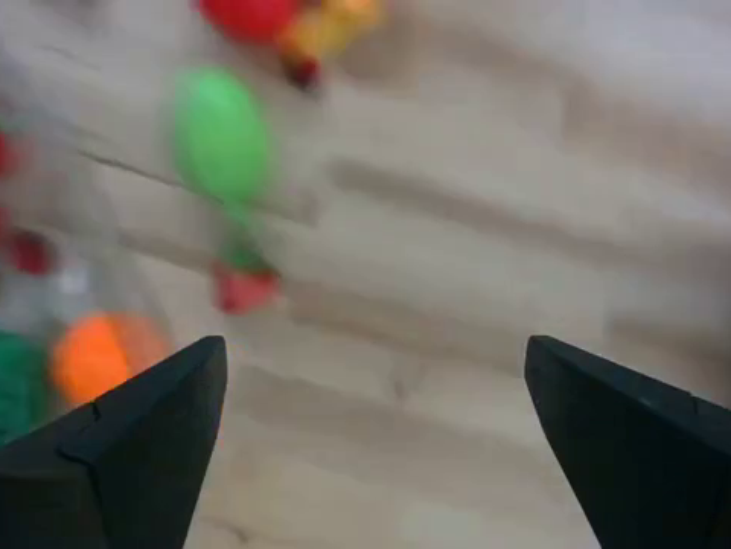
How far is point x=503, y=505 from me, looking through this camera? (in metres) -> About 0.292 metres.
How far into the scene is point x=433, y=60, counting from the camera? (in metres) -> About 0.304 metres.
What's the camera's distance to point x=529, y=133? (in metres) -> About 0.308 metres.
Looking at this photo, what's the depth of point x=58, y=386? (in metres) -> About 0.249 metres.
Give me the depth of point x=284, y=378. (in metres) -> About 0.284 metres.
